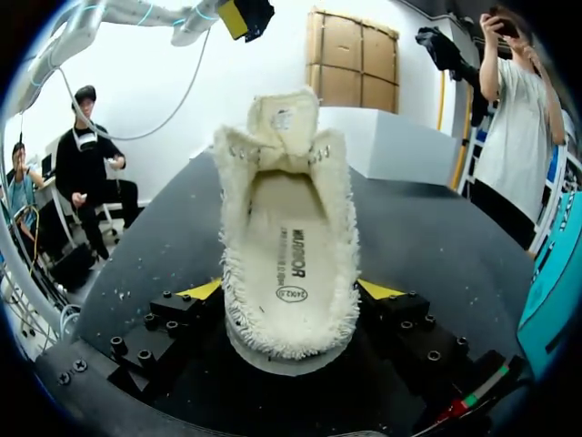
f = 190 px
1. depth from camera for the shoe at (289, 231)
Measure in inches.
roughly 5.7 in
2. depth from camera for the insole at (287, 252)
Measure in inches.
roughly 5.1 in
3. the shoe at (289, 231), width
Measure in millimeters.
roughly 72 mm
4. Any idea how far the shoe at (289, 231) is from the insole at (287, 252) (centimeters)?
roughly 2.0 cm
